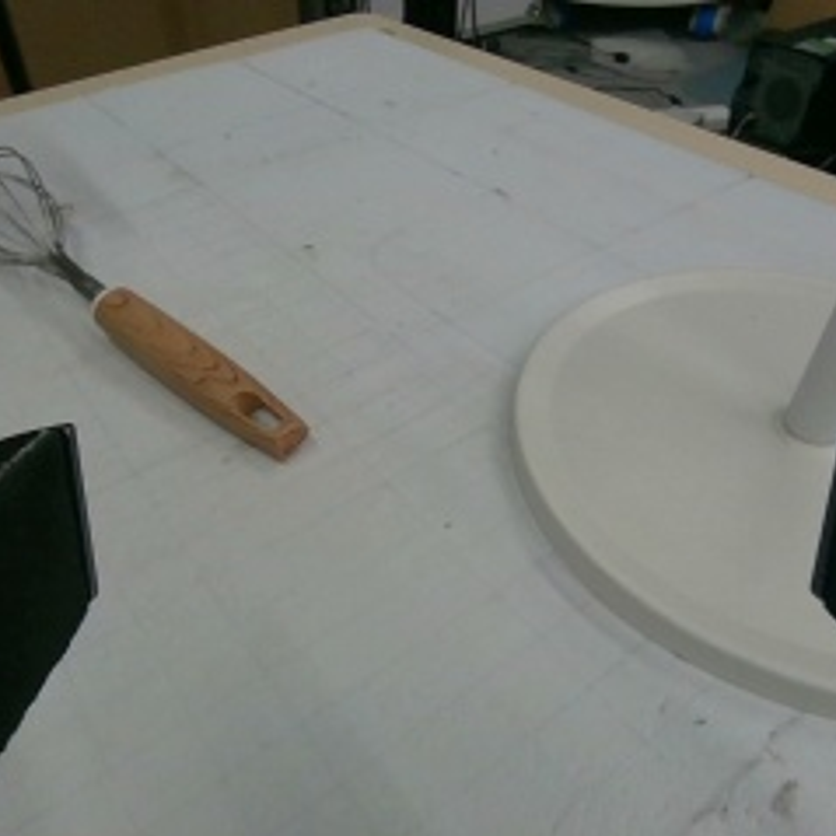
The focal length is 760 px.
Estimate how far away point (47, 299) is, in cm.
36.9
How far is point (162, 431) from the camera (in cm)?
29.6
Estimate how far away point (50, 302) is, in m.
0.36
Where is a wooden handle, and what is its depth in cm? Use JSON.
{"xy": [162, 344], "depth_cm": 30.4}
